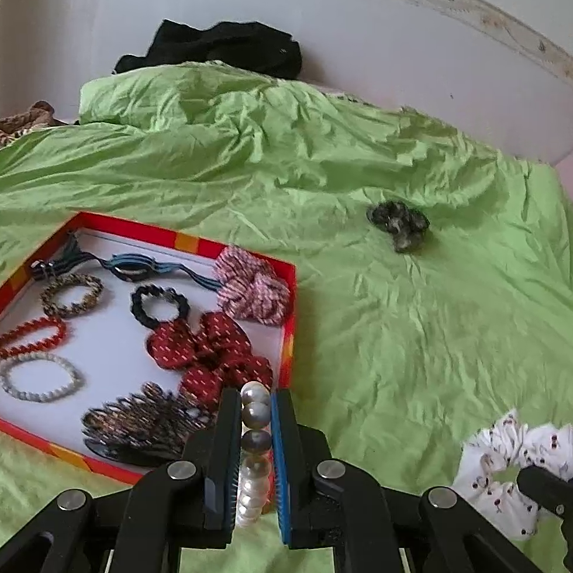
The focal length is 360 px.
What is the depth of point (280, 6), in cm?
65.9
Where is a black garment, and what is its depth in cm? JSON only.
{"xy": [258, 48], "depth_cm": 65.1}
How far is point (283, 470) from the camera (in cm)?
8.3
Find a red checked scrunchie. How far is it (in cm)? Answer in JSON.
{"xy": [216, 357], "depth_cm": 26.9}
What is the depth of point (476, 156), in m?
0.584
